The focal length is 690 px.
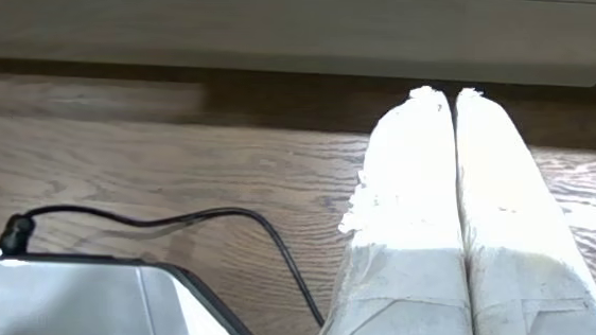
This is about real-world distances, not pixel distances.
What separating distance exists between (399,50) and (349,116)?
0.680 ft

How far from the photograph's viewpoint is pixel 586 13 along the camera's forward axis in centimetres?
58.4

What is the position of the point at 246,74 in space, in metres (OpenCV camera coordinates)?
(-0.069, -0.129, 0.957)

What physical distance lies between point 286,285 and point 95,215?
272 mm

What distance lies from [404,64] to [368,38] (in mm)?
96

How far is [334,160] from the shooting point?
91.3 cm

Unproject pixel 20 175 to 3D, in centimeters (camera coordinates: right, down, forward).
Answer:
(-36.8, 1.0, 96.9)

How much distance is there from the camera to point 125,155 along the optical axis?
0.95 m

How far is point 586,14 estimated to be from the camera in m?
0.58

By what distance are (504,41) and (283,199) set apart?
0.37 m

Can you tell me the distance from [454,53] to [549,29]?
0.383 ft

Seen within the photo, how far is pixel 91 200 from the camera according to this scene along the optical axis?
95.0cm

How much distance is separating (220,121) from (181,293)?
13.53 inches

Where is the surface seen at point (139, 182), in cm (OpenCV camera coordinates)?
(-20.9, 1.9, 94.5)

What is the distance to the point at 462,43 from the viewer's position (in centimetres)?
69.3

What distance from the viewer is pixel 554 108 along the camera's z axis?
877 mm

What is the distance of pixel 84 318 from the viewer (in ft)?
2.15

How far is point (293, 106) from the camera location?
0.93 meters
